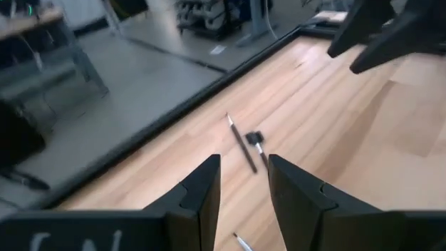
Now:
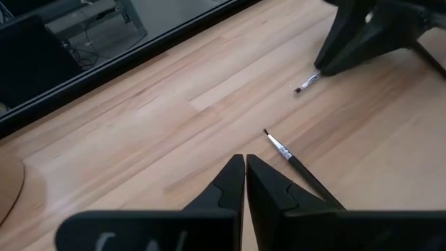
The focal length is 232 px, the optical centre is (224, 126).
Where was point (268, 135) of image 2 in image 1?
[237, 237]
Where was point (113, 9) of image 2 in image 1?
[73, 71]
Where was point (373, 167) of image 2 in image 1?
out of view
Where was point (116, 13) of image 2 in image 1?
[76, 75]
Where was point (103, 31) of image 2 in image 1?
[63, 92]
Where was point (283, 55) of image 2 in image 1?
[241, 152]
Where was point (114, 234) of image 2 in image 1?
on the gripper
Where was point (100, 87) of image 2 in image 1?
[79, 194]
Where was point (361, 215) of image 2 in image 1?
on the gripper
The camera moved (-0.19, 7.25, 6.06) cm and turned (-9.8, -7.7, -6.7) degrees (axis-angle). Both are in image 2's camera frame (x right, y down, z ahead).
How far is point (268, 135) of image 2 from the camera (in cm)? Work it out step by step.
Match in image 1: (237, 237)
Lens distortion: small
Without the rotation = (237, 237) rotated by (9.8, 7.7, 6.7) degrees = (257, 195)
Disparity in y = 195 - 135 = 60 px
Pixels from centre = 195 - 126 = 69 px
Depth = (focal length × move down - pixels from centre × move ahead) / disparity = (232 × 7.25 - 69 × 6.06) / 60 = (1682 - 418.14) / 60 = 1263.86 / 60 = 21.1 cm
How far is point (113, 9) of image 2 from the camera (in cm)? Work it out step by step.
Match in image 1: (73, 71)
Lens distortion: small
Without the rotation = (73, 71) rotated by (9.8, 7.7, 6.7) degrees = (116, 17)
Disparity in y = 17 - 9 = 8 px, too small to triangulate
Depth ≈ 276.5 cm
